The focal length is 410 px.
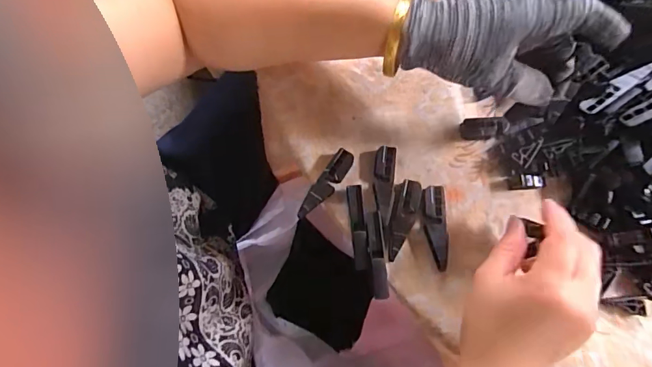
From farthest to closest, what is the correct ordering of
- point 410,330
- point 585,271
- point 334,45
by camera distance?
point 410,330
point 334,45
point 585,271

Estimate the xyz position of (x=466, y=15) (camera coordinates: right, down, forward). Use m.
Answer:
(0.089, -0.106, 0.261)

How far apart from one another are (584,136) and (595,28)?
0.290ft

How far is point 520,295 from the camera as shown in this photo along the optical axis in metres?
0.257

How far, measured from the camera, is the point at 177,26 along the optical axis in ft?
1.096

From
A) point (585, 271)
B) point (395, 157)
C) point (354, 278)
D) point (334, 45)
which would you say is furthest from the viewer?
point (354, 278)

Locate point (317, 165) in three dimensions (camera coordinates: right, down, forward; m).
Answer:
(-0.007, -0.015, 0.347)

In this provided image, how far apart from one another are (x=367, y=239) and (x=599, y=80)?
8.75 inches

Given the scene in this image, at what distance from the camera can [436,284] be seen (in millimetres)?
325

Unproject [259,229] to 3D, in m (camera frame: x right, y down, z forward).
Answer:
(-0.083, 0.057, 0.512)

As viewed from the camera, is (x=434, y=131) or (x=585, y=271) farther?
(x=434, y=131)

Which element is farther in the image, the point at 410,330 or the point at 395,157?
the point at 410,330

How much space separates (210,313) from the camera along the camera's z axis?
0.373 metres

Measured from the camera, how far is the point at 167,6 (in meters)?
0.326

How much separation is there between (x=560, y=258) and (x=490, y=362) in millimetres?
79

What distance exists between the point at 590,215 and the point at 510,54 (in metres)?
0.153

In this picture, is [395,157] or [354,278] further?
[354,278]

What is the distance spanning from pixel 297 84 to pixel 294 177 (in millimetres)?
180

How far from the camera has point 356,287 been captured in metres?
0.818

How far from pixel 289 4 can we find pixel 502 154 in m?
0.209

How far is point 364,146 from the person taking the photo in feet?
1.150

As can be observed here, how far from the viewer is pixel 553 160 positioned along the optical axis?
0.327m

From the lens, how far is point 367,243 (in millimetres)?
326
